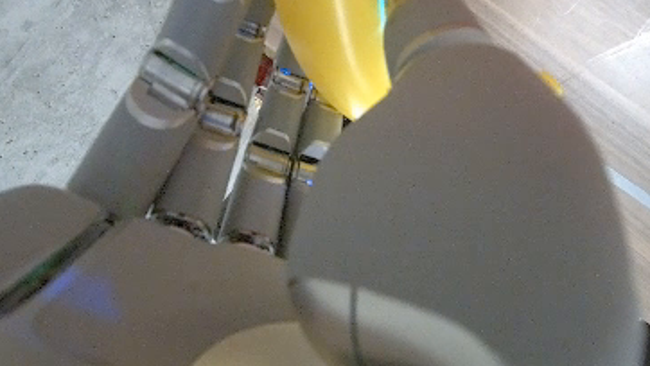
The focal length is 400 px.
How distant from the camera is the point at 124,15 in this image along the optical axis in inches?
19.87

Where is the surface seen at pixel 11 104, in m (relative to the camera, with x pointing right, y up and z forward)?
(-0.346, 0.080, 0.430)

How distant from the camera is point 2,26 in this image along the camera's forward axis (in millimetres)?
363

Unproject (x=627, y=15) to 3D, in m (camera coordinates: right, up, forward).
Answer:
(0.177, 0.091, 0.229)

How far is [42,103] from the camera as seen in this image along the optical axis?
1.540 ft

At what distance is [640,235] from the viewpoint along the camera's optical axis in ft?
1.407

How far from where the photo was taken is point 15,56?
396 millimetres

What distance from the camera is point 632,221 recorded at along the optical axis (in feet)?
1.355

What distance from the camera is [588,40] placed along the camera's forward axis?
260mm

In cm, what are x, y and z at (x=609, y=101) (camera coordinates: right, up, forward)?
(21.0, 5.6, 29.4)

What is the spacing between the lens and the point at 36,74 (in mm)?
435

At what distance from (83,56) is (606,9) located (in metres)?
0.536

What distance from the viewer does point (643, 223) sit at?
15.92 inches
